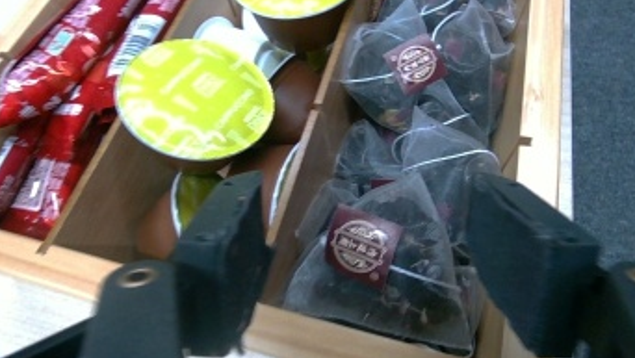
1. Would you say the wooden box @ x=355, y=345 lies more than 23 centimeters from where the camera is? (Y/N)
N
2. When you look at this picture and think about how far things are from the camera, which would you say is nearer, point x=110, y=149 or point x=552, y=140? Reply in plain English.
Point x=110, y=149 and point x=552, y=140 differ in depth, and the closer of them is point x=552, y=140.
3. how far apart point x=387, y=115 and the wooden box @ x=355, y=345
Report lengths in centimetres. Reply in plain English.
The segment joining point x=387, y=115 and the wooden box @ x=355, y=345 has a length of 9.6 centimeters.
